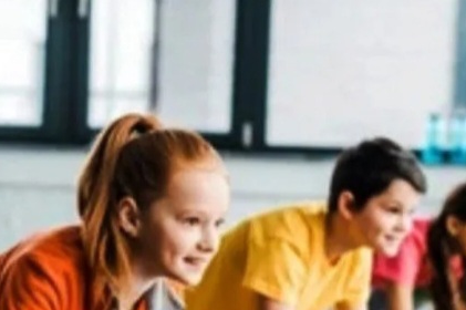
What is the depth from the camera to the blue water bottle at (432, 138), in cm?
648.0
